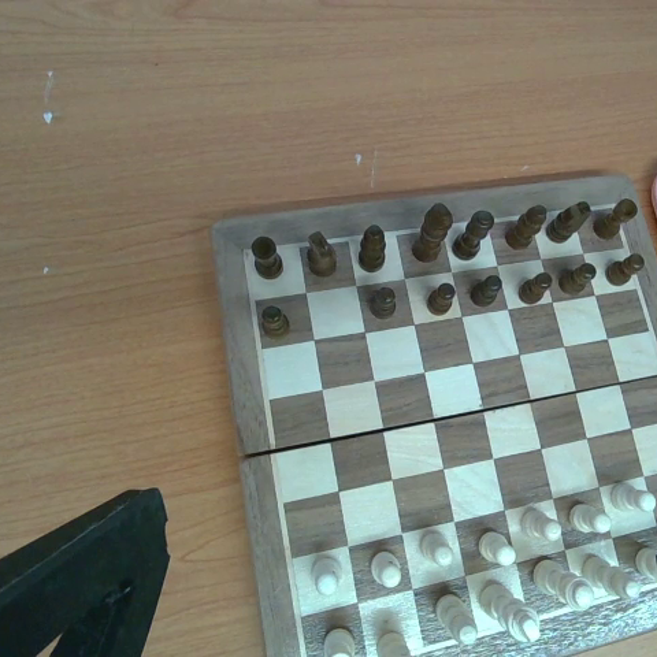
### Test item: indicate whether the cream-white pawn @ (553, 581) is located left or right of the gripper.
Right.

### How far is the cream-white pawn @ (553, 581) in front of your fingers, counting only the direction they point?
~5.1 inches.

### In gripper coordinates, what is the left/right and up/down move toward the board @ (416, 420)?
Right: 0.1 inches, down: 4.3 inches.

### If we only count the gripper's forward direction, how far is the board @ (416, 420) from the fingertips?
~7.6 inches.

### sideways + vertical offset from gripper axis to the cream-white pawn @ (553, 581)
Right: 3.0 inches, down: 6.6 inches.

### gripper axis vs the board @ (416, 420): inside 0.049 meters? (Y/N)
N.

